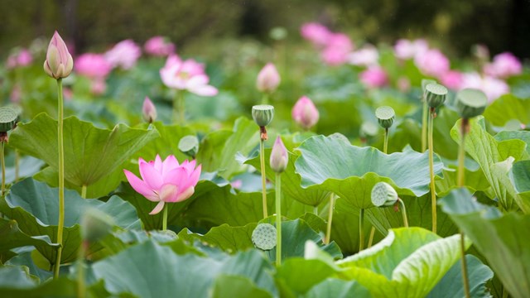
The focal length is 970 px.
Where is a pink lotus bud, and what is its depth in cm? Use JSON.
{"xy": [58, 59], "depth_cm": 260.9}
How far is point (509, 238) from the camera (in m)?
2.157
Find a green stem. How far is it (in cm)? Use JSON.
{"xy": [60, 178], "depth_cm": 261.4}
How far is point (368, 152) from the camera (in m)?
2.799
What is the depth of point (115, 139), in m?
2.910
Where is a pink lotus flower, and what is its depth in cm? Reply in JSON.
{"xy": [165, 180], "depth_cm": 264.9}
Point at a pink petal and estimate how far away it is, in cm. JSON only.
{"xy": [141, 186], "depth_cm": 267.8}
